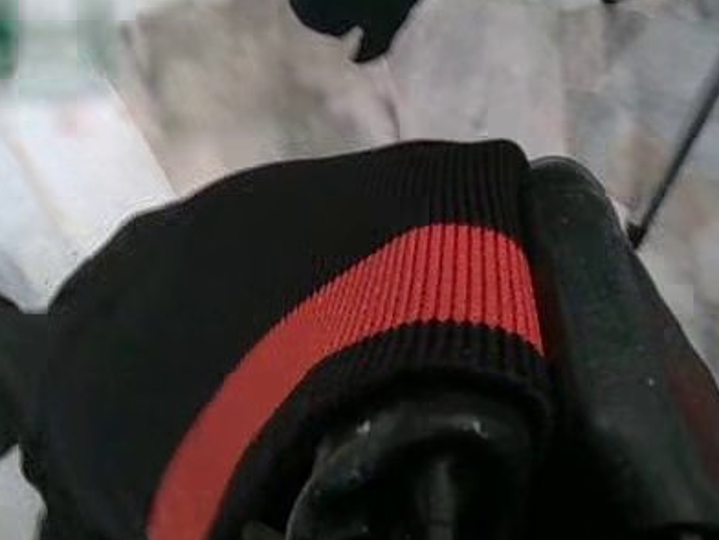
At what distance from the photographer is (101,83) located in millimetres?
805

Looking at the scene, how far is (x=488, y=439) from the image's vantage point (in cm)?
7.3

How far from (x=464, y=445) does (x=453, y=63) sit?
919mm

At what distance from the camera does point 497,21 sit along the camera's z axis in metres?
0.99

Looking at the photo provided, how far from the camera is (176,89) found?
82.5 centimetres

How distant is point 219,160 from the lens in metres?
0.81

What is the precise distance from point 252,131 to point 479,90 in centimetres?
30.2

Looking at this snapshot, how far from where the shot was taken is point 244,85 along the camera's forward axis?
84.8 centimetres

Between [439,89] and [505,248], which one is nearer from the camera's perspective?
[505,248]

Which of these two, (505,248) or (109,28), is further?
(109,28)

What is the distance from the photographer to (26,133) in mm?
766

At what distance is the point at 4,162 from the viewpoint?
74.9cm

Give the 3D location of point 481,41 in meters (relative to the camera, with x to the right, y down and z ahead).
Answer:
(0.165, -0.308, 0.966)

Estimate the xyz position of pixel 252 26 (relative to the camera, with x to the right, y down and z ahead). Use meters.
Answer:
(-0.127, -0.290, 0.876)

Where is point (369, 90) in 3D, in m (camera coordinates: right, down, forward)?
(0.013, -0.217, 0.888)

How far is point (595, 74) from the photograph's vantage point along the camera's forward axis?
1.00 metres

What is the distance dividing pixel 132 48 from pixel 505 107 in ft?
1.49

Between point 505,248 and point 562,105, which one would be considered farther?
point 562,105

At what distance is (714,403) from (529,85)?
942 millimetres

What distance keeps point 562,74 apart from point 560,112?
0.07 m

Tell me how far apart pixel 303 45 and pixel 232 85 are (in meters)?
0.11
